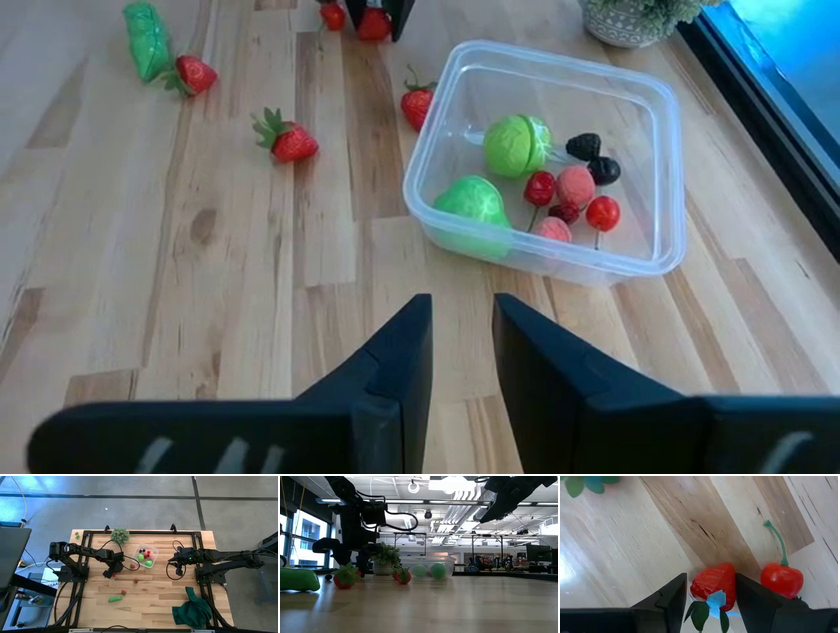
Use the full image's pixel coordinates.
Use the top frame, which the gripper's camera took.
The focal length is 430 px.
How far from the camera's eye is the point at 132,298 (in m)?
0.275

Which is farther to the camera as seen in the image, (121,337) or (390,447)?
(121,337)

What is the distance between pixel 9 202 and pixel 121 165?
0.075 metres

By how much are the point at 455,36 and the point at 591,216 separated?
0.232 m

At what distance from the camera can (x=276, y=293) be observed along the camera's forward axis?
284 mm

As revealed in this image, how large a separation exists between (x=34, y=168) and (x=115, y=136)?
2.25 inches

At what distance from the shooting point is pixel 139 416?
0.035m

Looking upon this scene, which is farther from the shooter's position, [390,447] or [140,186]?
[140,186]

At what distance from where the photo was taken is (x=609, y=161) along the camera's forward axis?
13.04 inches

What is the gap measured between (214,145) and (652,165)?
34.1cm

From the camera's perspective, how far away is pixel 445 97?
307mm

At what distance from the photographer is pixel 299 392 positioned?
0.255m

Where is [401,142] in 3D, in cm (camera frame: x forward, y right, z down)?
(35.2, -2.0, -7.9)

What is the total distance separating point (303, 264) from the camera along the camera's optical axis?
295 millimetres

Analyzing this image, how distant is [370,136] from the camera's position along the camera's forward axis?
1.159ft

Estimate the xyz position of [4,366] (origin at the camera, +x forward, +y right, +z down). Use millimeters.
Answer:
(250, -248, 75)

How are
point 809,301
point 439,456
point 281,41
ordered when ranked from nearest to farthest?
point 439,456 → point 809,301 → point 281,41

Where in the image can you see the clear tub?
(656, 145)
